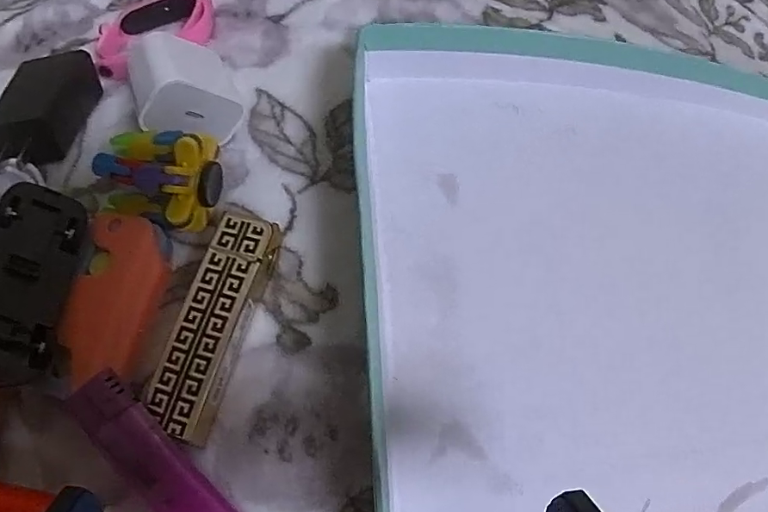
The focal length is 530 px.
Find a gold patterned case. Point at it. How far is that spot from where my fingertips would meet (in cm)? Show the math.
Where the fingertips would meet: pixel (322, 481), depth ≈ 12.9 cm
Gold patterned case: pixel (213, 321), depth ≈ 16.7 cm
Forward = object depth - fingertip depth = 16.7 - 12.9 = 3.8 cm
Right of the fingertips ≈ -3.5 cm
Down from the fingertips ≈ -4.1 cm
Distance = √(forward² + right² + down²) = √(3.8² + (-3.5)² + (-4.1)²) = 6.6 cm
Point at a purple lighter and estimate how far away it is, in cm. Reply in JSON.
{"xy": [173, 488], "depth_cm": 14.7}
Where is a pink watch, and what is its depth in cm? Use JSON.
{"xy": [164, 19], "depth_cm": 23.8}
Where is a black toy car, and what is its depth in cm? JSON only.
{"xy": [15, 282], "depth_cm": 15.6}
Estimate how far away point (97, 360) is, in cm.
16.0
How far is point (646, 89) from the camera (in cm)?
20.2
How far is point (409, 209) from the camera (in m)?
0.191
